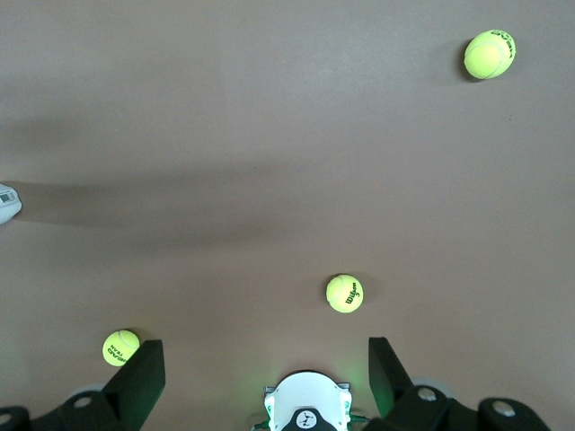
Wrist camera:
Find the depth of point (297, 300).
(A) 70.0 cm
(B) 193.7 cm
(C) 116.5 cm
(A)
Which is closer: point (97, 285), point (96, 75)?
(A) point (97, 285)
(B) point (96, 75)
(B)
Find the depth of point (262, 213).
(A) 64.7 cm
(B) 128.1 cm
(A)
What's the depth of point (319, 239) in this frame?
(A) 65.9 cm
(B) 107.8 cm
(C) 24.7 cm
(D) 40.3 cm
(A)
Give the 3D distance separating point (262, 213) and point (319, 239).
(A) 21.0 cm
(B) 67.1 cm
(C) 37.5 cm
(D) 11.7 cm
(D)
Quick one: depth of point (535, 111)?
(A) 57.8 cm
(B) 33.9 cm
(A)
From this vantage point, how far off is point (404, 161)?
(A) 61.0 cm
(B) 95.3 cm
(A)
